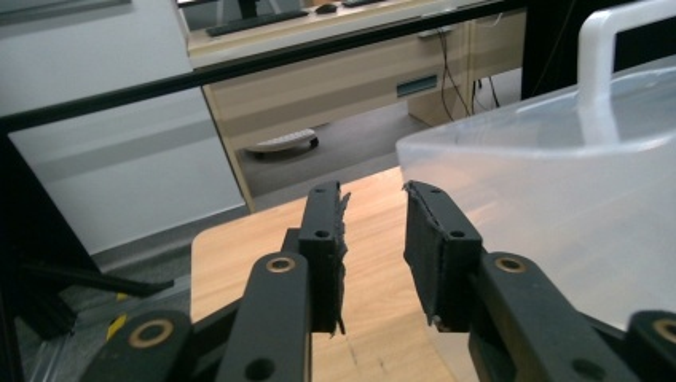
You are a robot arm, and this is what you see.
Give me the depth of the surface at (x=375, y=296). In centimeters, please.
36.9 cm
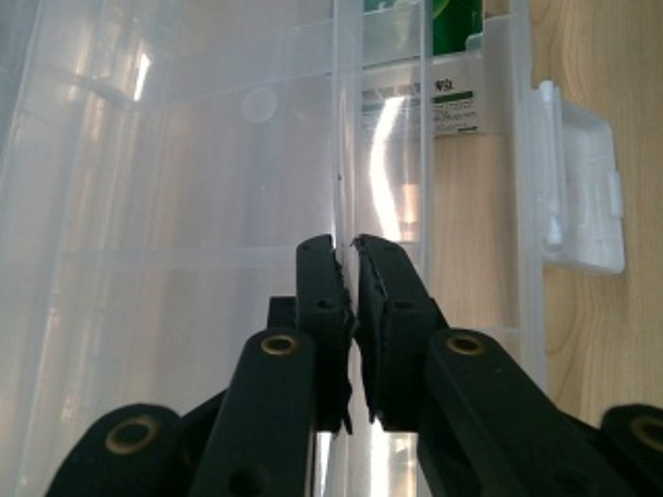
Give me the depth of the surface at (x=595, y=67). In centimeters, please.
26.1 cm
